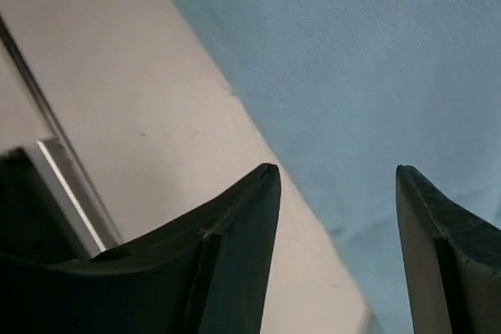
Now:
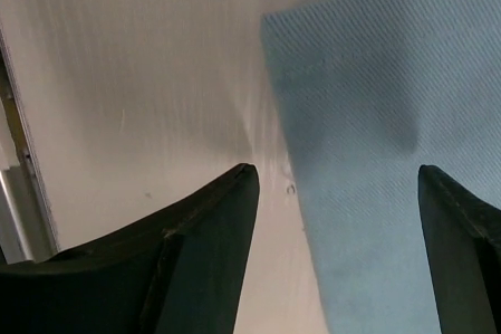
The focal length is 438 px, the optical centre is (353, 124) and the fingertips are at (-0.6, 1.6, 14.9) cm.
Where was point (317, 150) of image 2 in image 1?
[236, 60]
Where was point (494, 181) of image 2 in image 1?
[368, 45]
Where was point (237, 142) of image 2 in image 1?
[185, 73]
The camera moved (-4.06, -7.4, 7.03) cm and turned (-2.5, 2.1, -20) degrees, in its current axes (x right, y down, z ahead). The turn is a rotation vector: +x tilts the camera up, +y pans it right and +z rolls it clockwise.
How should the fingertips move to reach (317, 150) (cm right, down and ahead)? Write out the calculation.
Match in image 1: (236, 60)
Lens distortion: small
Without the rotation = (236, 60) rotated by (2.5, -2.1, 20) degrees = (251, 0)
Disparity in y = 0 - 150 = -150 px
Pixels from centre = 0 - 124 = -124 px
Depth = (focal length × move down - pixels from centre × move ahead) / disparity = (438 × (-7.4) - (-124) × 7.03) / (-150) = (-3241.2 - (-871.72)) / (-150) = -2369.48 / (-150) = 15.8 cm
Right of the camera = (x - centre x) × depth / focal length = (317 - 353) × 15.8 / 438 = -1.3 cm
Down from the camera = (y - centre y) × depth / focal length = (150 - 124) × 15.8 / 438 = 0.9 cm
Offset = (right, down, depth) - fingertips = (-1.3, 0.9, 15.8) - (-0.6, 1.6, 14.9) = (-0.7, -0.7, 0.9) cm
Would the fingertips close on that exact spot? maybe
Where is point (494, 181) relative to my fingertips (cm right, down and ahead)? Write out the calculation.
Match in image 1: (368, 45)
Lens distortion: small
Without the rotation = (368, 45) rotated by (2.5, -2.1, 20) degrees = (382, 33)
Disparity in y = 33 - 181 = -148 px
Pixels from centre = 33 - 124 = -91 px
Depth = (focal length × move down - pixels from centre × move ahead) / disparity = (438 × (-7.4) - (-91) × 7.03) / (-148) = (-3241.2 - (-639.73)) / (-148) = -2601.47 / (-148) = 17.6 cm
Right of the camera = (x - centre x) × depth / focal length = (494 - 353) × 17.6 / 438 = 5.7 cm
Down from the camera = (y - centre y) × depth / focal length = (181 - 124) × 17.6 / 438 = 2.3 cm
Offset = (right, down, depth) - fingertips = (5.7, 2.3, 17.6) - (-0.6, 1.6, 14.9) = (6.3, 0.7, 2.7) cm
Would the fingertips close on that exact spot? no
